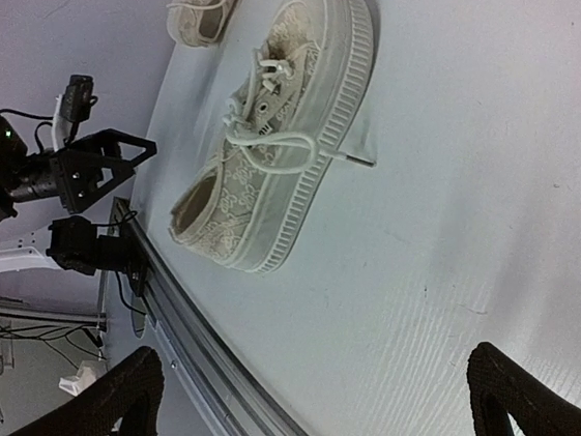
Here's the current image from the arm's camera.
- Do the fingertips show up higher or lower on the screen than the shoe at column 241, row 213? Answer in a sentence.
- The fingertips are lower in the photo.
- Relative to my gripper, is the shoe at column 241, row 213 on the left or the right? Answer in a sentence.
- The side of the gripper that the shoe at column 241, row 213 is on is the left.
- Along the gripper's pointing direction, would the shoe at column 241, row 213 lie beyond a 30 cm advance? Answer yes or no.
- no
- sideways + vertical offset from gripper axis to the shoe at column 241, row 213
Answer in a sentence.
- The in-plane displacement from the gripper axis to the shoe at column 241, row 213 amounts to 5.1 cm to the left and 3.2 cm down.
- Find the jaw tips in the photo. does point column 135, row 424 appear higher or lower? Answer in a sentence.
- In the photo, point column 135, row 424 appears lower than the jaw tips.
